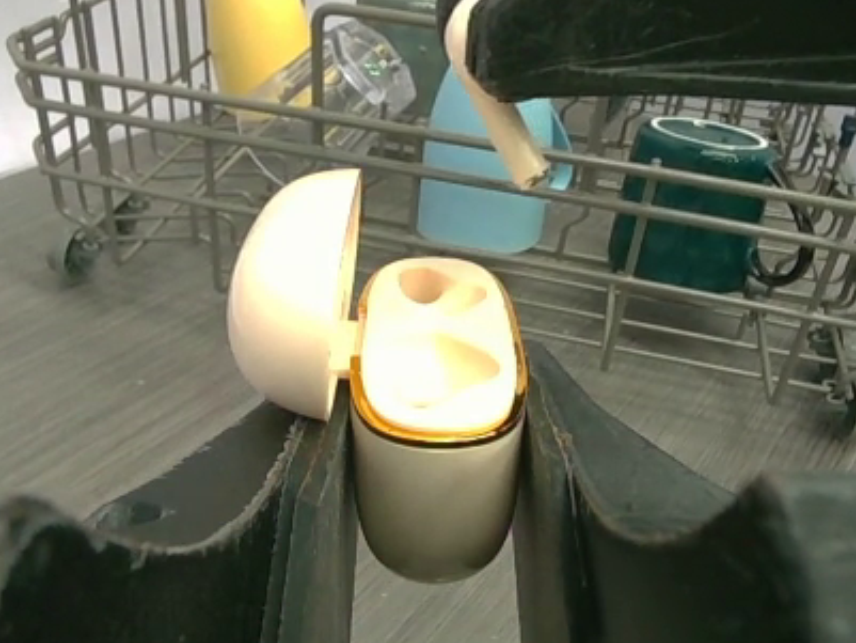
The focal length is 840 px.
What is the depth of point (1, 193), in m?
0.603
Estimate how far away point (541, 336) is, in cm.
51.6
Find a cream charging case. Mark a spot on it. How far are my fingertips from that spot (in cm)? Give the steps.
Where the fingertips would meet: at (435, 355), depth ~ 14.9 cm
Cream charging case: at (425, 355), depth ~ 11.1 cm
Forward = object depth - fingertip depth = 11.1 - 14.9 = -3.8 cm
Right of the fingertips ~ 0.0 cm
Down from the fingertips ~ -0.5 cm
Distance = sqrt(forward**2 + right**2 + down**2) = sqrt((-3.8)**2 + 0.0**2 + (-0.5)**2) = 3.8 cm
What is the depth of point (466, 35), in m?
0.122
